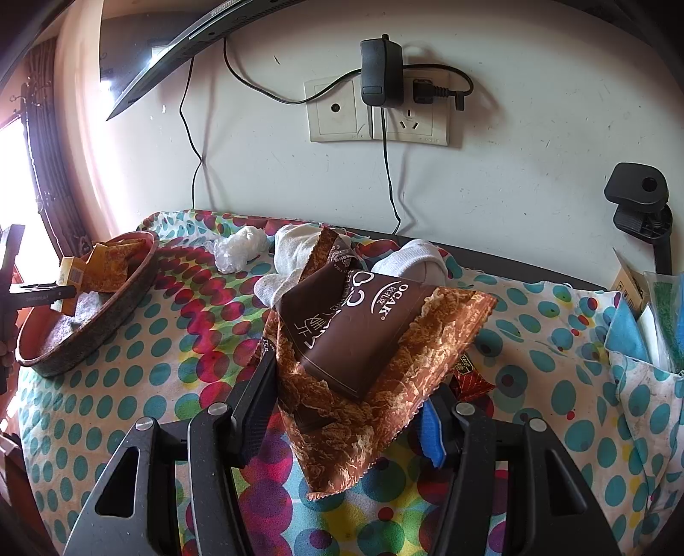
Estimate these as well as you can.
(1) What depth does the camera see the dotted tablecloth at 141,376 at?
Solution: approximately 173 mm
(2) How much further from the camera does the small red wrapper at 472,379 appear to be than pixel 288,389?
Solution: approximately 36 mm
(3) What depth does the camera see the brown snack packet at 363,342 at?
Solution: approximately 100 mm
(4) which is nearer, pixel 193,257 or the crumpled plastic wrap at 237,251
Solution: the crumpled plastic wrap at 237,251
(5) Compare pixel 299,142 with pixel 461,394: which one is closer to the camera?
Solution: pixel 461,394
